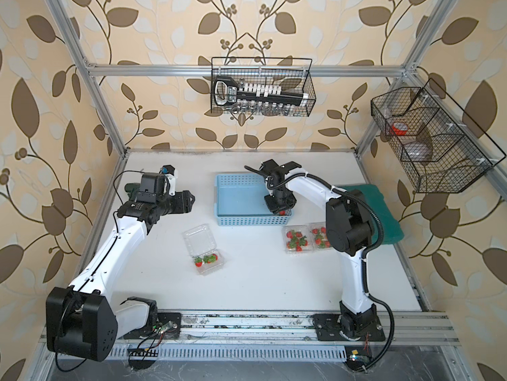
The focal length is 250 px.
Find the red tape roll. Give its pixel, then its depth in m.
(398, 128), 0.829 m
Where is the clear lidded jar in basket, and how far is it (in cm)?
(410, 152), 73.6 cm
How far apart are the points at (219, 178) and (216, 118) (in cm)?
29.1
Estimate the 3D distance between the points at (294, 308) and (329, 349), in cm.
13.4
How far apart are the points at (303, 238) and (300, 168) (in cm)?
32.6
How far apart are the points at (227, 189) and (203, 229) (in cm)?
21.7
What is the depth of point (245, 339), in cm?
74.4
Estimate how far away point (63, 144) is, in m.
0.845
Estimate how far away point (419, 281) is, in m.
0.885
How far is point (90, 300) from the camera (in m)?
0.403
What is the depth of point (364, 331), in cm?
69.3
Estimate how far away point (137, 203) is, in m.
0.596
